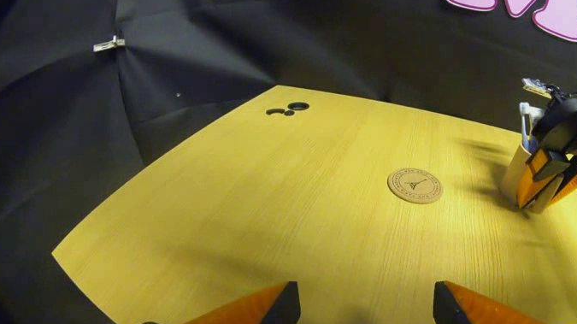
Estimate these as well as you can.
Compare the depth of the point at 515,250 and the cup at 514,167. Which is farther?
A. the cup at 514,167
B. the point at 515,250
A
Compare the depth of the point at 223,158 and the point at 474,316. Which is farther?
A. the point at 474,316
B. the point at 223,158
B
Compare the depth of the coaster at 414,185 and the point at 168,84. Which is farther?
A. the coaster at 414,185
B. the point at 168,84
B
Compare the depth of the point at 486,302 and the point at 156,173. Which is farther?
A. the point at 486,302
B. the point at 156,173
B
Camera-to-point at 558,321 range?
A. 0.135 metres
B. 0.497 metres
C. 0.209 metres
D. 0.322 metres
A
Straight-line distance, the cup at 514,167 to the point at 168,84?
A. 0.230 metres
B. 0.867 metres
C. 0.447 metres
B
